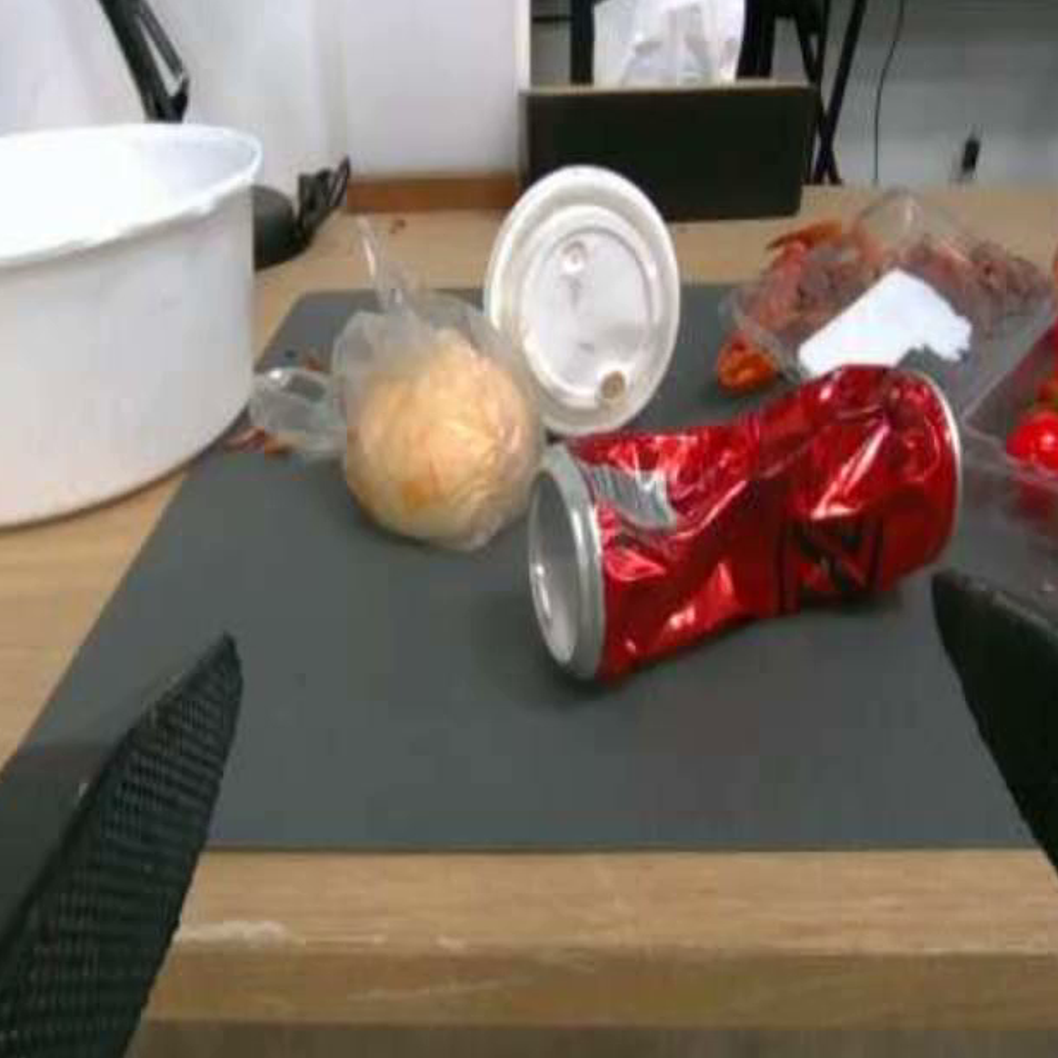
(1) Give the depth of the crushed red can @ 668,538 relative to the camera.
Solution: 25.1cm
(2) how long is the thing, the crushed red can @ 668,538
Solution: 13.9cm
